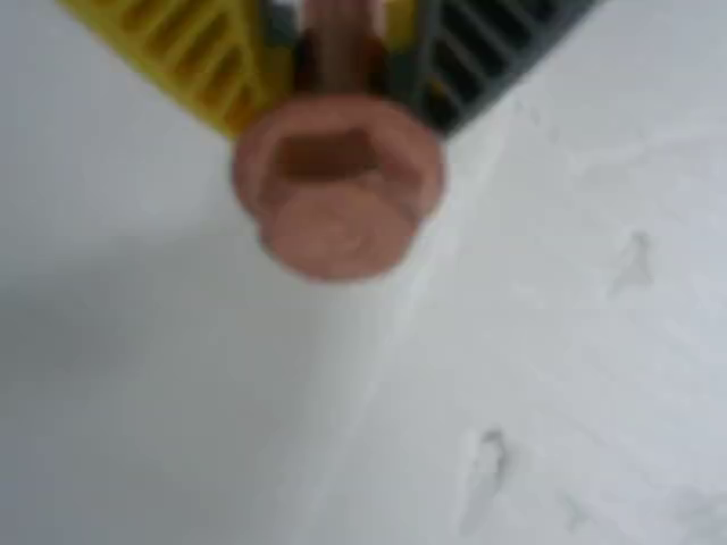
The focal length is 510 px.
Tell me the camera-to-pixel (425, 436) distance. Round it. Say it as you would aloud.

Seven inches.

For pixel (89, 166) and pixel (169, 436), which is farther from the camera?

Pixel (169, 436).

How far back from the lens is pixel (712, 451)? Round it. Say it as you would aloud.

Seven inches.

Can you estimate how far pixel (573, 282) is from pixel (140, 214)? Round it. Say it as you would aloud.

Five inches.

